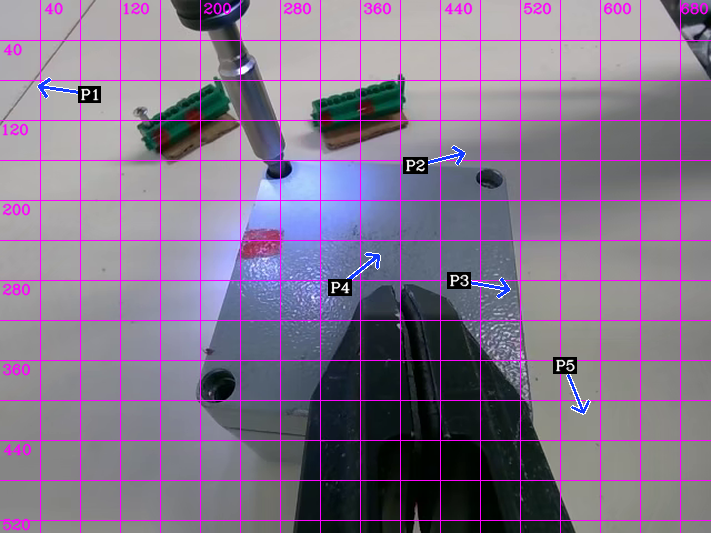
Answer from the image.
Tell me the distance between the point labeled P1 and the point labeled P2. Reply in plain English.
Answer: The distance of the point labeled P1 from the point labeled P2 is about 24.7 cm.
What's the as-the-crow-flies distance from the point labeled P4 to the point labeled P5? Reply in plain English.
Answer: The straight-line distance between the point labeled P4 and the point labeled P5 is 7.5 cm.
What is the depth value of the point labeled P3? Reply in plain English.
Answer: The point labeled P3 sits 10.7 cm from the camera.
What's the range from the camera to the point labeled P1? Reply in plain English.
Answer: The point labeled P1 is at a depth of 25.2 cm.
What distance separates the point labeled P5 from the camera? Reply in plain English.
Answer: Along the camera's viewing axis, the point labeled P5 is 12.3 cm out.
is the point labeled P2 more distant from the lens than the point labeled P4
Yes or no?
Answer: Yes.
